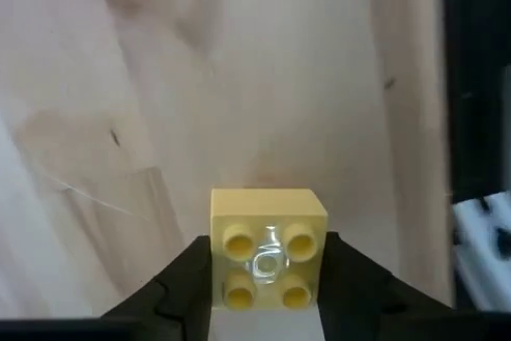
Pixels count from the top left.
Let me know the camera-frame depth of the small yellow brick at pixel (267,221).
0.093 m.
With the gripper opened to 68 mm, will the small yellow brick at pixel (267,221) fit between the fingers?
Yes.
